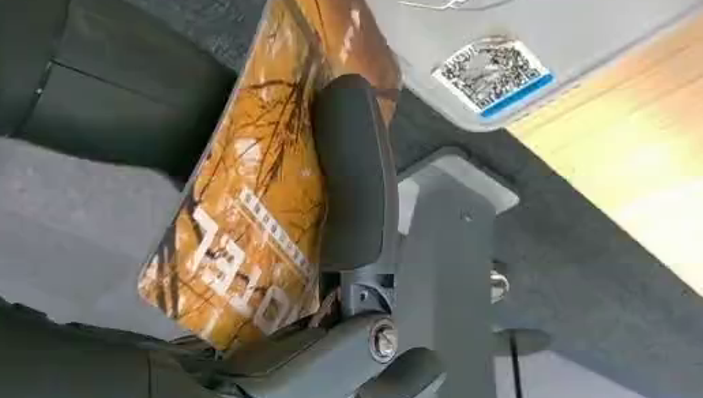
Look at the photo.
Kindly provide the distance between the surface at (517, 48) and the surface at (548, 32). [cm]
I'd say 0.8 centimeters.
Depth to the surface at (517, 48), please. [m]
That's 0.154 meters.
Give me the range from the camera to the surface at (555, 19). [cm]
The camera is 14.6 centimeters from the surface at (555, 19).
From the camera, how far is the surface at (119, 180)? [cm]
Somewhere near 171.3 centimeters.
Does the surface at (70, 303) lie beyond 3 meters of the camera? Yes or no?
No.
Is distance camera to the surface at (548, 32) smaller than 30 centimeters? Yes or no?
Yes.
